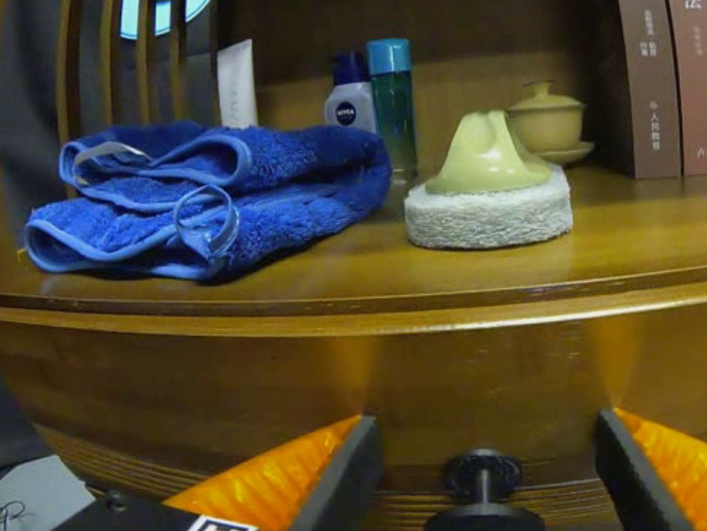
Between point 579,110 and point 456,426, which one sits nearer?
point 456,426

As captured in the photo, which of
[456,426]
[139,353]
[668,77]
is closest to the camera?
[456,426]

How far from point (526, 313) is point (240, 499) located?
0.094 metres

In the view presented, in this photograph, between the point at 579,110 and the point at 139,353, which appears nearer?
the point at 139,353

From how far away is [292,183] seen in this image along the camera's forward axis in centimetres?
23.9

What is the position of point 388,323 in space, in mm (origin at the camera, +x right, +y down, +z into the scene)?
(9, 19, 134)

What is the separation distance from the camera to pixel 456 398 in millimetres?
128

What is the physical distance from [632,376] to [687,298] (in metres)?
0.030

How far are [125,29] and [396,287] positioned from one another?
343mm

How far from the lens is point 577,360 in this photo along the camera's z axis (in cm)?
11.6

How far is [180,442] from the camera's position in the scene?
16.3 centimetres

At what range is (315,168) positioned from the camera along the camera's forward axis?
24.7cm

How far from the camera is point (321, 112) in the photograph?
18.85 inches

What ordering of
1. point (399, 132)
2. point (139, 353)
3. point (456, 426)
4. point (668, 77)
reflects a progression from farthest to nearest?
point (399, 132) > point (668, 77) > point (139, 353) > point (456, 426)

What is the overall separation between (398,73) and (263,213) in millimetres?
239

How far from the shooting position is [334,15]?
1.433 feet

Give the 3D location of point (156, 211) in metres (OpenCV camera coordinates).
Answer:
(-0.093, -0.026, 0.207)

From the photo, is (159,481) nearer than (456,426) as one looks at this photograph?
No

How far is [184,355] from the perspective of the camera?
0.149 m

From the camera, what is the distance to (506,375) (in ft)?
0.402

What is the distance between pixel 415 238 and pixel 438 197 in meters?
0.023

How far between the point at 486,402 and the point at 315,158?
0.560 feet

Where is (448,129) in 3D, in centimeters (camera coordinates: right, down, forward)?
(9.1, -15.6, 44.8)
